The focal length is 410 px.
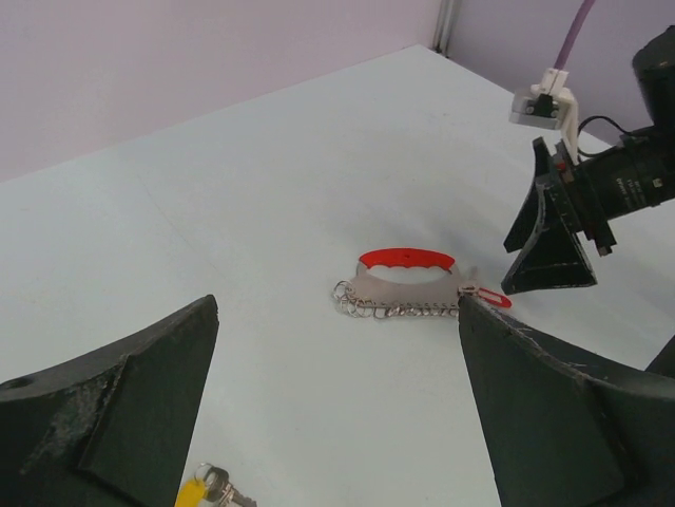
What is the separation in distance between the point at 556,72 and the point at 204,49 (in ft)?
1.682

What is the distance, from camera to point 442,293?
48.4 centimetres

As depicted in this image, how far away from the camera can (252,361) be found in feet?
1.369

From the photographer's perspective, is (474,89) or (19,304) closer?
(19,304)

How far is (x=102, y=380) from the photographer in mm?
79

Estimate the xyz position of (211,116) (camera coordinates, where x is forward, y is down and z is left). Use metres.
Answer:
(0.693, -0.236, 0.219)

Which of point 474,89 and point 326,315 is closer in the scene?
point 326,315

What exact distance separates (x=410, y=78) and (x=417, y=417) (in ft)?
2.153

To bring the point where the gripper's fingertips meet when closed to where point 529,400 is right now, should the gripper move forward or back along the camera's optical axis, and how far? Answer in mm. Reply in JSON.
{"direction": "back", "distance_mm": 55}

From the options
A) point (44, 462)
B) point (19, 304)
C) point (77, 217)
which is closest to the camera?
point (44, 462)

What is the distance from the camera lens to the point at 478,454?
0.371m

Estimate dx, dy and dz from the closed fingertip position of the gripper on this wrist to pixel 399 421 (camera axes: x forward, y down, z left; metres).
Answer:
(0.236, 0.138, -0.056)

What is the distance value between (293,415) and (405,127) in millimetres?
509

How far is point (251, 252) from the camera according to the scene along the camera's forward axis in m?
0.509

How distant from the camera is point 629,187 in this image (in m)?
0.329

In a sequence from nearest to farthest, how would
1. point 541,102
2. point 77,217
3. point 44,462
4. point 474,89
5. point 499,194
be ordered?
point 44,462 → point 541,102 → point 77,217 → point 499,194 → point 474,89

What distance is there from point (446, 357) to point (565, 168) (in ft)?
0.705

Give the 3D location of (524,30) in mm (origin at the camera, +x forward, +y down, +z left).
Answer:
(786, -436, -354)

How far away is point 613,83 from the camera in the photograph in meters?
0.708

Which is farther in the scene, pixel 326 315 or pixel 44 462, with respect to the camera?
pixel 326 315

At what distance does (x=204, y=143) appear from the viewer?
64.6cm

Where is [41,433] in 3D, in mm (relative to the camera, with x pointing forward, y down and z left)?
(62, 27, 46)

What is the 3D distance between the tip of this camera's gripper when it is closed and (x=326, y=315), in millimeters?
312

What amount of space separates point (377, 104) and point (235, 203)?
1.120ft

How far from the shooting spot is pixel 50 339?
420 mm

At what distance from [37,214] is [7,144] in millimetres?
107

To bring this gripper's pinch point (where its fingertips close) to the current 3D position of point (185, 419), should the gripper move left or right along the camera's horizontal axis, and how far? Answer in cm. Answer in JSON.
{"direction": "left", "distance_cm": 4.4}
